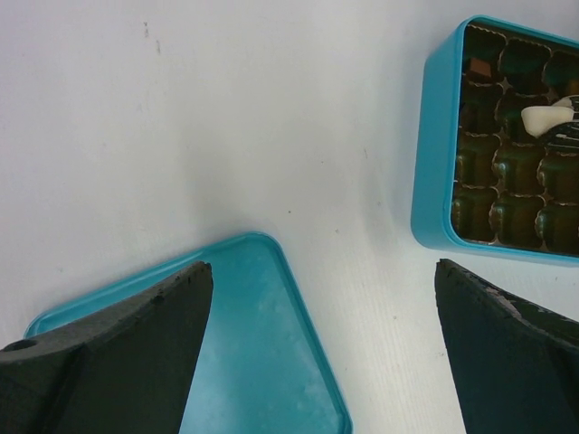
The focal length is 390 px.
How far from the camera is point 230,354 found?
0.981 feet

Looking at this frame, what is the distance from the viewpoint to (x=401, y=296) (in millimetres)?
321

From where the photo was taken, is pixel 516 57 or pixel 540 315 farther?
pixel 516 57

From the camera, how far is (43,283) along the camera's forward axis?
0.29 meters

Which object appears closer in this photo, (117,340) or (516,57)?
(117,340)

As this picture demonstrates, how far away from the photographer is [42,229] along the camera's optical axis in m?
0.29

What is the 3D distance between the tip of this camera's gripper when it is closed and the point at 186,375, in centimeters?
5.9

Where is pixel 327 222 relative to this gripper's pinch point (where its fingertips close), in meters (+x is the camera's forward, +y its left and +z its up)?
(0.171, -0.019, 0.014)

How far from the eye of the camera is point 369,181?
327 millimetres

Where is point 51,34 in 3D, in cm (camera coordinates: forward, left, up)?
(30.7, 17.6, 13.6)

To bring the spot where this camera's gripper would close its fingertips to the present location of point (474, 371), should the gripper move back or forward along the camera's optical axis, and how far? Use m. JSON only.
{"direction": "back", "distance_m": 0.045}

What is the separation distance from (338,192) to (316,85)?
93 millimetres

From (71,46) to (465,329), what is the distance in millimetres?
333

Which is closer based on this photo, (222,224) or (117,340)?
(117,340)

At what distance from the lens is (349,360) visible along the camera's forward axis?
310 mm

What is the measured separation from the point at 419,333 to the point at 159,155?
253mm

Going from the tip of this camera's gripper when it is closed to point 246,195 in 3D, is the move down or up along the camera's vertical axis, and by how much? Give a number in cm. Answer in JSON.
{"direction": "up", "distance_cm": 3.6}

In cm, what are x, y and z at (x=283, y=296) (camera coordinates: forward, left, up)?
(30.8, 0.4, -6.2)

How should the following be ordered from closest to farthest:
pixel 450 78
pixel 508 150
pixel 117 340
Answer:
pixel 117 340 → pixel 450 78 → pixel 508 150

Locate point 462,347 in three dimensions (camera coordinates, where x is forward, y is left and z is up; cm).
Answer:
(11.3, -5.2, -3.9)

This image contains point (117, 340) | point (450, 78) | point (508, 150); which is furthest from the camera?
point (508, 150)

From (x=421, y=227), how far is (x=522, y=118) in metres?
0.13

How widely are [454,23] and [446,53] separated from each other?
76 mm

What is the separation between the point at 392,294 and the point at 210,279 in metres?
0.21

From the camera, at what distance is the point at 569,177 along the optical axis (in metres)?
0.32

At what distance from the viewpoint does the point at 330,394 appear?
0.30 m

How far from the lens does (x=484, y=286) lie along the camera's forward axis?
106 mm
